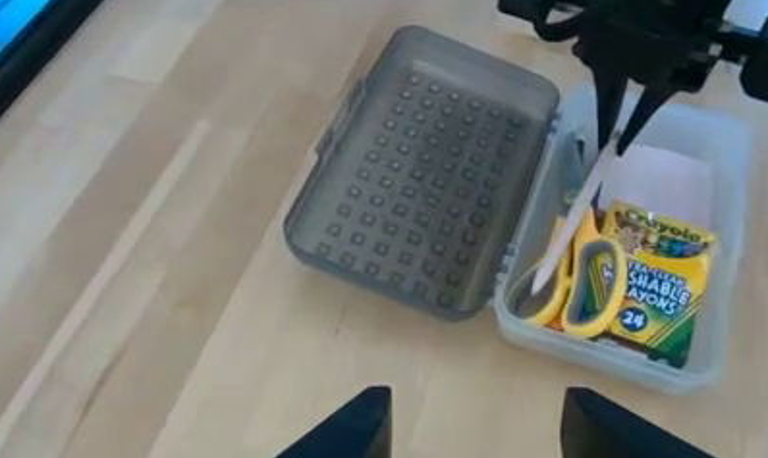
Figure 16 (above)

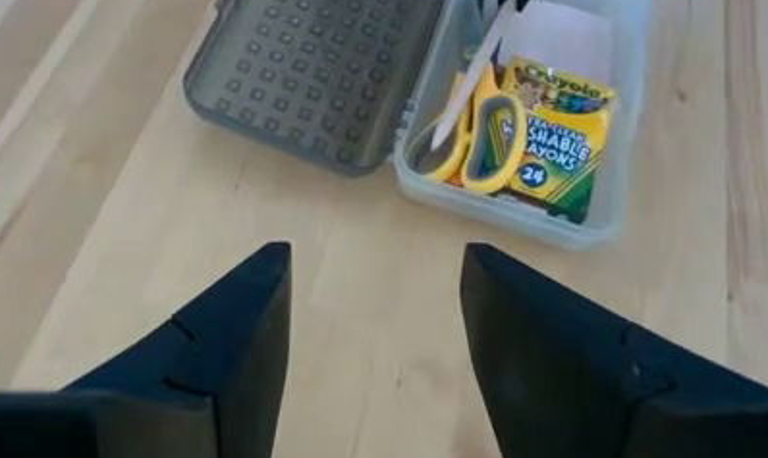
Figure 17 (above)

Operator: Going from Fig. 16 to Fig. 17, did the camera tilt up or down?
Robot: down
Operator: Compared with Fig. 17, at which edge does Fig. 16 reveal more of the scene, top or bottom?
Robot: top
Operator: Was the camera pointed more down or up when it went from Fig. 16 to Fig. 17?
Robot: down
